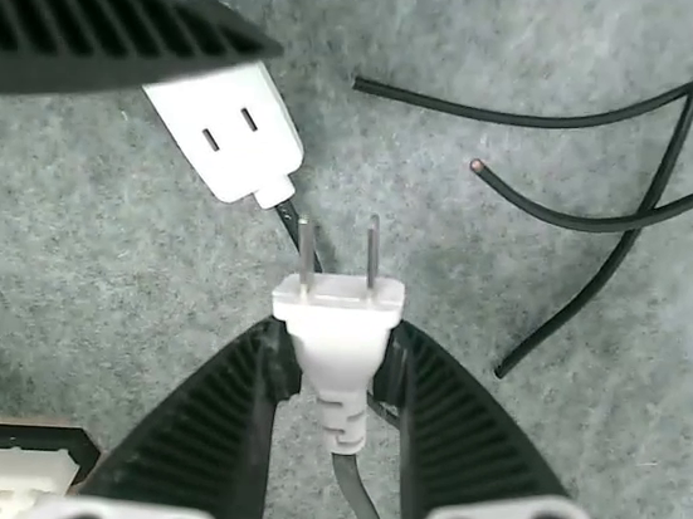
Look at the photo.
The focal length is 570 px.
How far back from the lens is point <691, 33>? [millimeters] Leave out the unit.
169
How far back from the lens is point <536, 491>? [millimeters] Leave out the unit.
79
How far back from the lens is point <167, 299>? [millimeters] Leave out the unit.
192
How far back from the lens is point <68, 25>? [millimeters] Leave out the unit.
66
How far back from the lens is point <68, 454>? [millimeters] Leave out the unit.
207
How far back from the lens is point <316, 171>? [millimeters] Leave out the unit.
180
